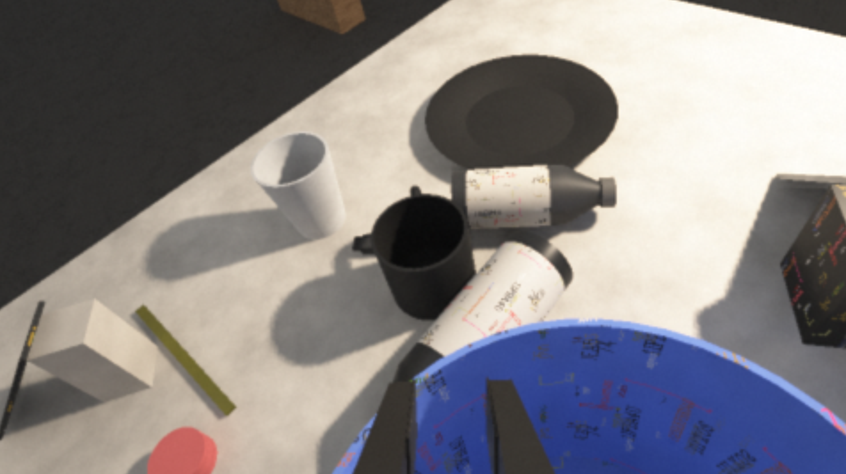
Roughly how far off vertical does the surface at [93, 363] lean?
0°
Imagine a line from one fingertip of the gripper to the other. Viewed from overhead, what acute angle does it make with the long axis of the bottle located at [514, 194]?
4°
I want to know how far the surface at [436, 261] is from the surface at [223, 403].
23 centimetres
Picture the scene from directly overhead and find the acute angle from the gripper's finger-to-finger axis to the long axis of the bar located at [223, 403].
41°
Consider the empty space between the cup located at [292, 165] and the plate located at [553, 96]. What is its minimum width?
12 centimetres
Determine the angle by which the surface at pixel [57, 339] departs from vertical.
89°
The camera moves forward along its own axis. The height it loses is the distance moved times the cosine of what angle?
39°
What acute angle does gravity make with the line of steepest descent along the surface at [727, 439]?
4°
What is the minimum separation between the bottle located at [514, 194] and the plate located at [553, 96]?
1 centimetre
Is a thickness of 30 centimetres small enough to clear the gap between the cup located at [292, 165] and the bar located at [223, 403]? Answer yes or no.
no
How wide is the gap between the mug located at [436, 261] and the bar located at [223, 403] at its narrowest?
16 centimetres
